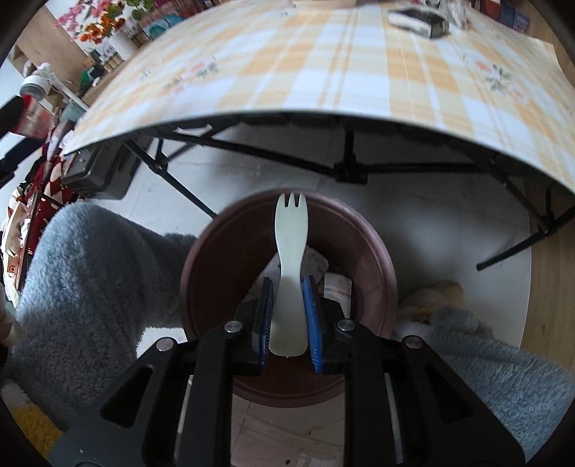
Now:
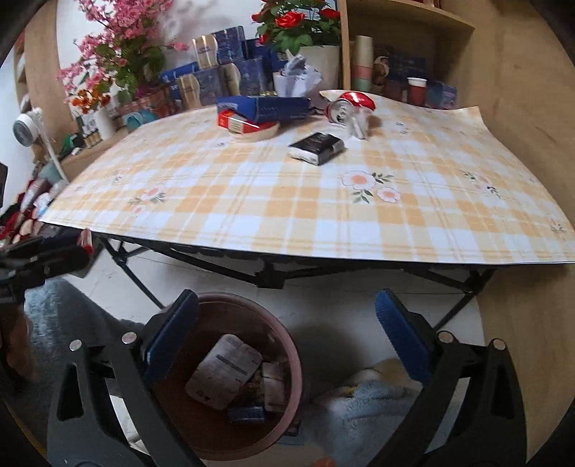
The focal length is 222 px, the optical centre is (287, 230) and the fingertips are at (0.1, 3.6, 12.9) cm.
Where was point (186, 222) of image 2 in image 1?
[261, 84]
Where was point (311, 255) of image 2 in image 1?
[474, 140]
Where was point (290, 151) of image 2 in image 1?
[389, 18]
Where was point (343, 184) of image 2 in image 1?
[469, 66]
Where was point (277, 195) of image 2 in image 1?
[396, 58]
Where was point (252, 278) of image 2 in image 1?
[331, 171]
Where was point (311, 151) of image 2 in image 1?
[421, 19]
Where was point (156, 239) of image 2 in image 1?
[215, 112]
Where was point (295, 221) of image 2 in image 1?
[436, 90]
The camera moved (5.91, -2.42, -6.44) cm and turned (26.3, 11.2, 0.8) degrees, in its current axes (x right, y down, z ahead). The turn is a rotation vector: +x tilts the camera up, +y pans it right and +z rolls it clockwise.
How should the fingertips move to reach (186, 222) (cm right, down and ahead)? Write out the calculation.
Match in image 1: (261, 84)
Lens distortion: too large to triangulate
Depth by eye ≈ 20.9 cm
Right of the camera ≈ -10.3 cm
Down from the camera ≈ -0.8 cm
Offset = (right, down, depth) - fingertips = (-10.3, -0.8, 20.9) - (0.1, 3.6, 12.9) = (-10.4, -4.4, 8.0) cm
Between the fingers? no
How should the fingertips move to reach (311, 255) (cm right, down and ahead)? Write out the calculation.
Match in image 1: (474, 140)
Lens distortion: too large to triangulate
Depth by eye ≈ 16.8 cm
Right of the camera = (x - centre x) * depth / focal length = (311 - 287) * 16.8 / 222 = 1.8 cm
Down from the camera = (y - centre y) * depth / focal length = (255 - 230) * 16.8 / 222 = 1.9 cm
Offset = (right, down, depth) - fingertips = (1.8, 1.9, 16.8) - (0.1, 3.6, 12.9) = (1.7, -1.7, 3.9) cm
Between the fingers? no
